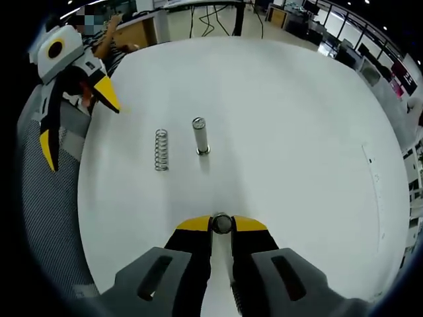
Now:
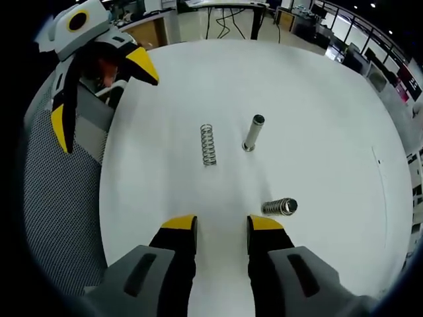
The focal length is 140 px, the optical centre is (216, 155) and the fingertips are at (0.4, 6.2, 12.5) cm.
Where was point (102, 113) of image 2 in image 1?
[80, 122]
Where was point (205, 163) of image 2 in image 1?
[158, 169]
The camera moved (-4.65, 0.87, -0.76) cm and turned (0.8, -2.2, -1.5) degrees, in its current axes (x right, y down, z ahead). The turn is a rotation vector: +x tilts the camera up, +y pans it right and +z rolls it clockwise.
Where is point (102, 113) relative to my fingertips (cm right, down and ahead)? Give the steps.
Match in image 1: (80, 122)
Lens distortion: too large to triangulate
Estimated depth ≈ 19.1 cm
Right of the camera ≈ -21.6 cm
Down from the camera ≈ -8.0 cm
From the fingertips = (right, down, depth) − fingertips = (-21.6, -8.0, 19.1) − (0.4, 6.2, 12.5) = (-22.0, -14.2, 6.6) cm
Between the fingers? no
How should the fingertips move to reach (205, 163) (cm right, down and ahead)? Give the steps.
Match in image 1: (158, 169)
Lens distortion: too large to triangulate
Estimated depth ≈ 16.7 cm
Right of the camera = (x − centre x) × depth / focal length = (205 − 216) × 16.7 / 140 = -1.3 cm
Down from the camera = (y − centre y) × depth / focal length = (163 − 155) × 16.7 / 140 = 1.0 cm
From the fingertips = (right, down, depth) − fingertips = (-1.3, 1.0, 16.7) − (0.4, 6.2, 12.5) = (-1.7, -5.2, 4.2) cm
Between the fingers? no
